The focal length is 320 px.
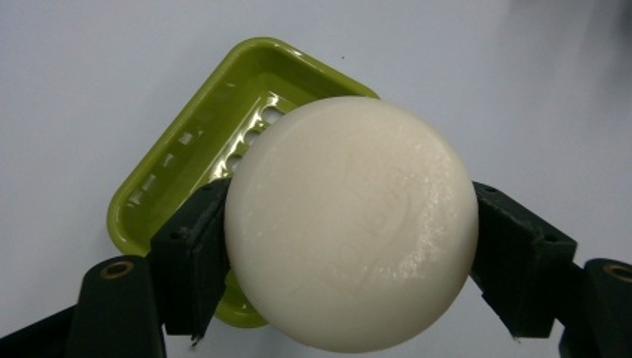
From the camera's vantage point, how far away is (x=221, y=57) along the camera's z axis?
213 millimetres

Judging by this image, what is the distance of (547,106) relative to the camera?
0.22 m

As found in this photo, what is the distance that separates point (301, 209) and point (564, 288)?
0.06 metres

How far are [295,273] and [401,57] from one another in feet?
0.63

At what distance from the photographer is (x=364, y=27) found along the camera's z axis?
227 millimetres

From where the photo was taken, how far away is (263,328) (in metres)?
0.17

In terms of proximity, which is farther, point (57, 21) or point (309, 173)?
point (57, 21)

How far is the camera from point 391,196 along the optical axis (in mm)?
74

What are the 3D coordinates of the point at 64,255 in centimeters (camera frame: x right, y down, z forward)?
(-13.4, 4.1, 17.1)

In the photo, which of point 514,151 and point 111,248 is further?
point 514,151

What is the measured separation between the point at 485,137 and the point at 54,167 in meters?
0.26

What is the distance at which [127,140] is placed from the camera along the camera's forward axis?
192 mm

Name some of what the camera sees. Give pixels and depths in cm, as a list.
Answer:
- round white soap bar [351,224]: 7.3 cm

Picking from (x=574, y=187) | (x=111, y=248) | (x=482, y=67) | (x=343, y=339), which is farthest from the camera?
(x=482, y=67)

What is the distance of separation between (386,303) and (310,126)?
0.04 m

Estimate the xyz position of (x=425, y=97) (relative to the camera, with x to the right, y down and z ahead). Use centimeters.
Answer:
(7.2, -5.4, 21.4)

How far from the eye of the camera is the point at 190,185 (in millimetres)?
173

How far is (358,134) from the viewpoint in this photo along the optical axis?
0.256 feet
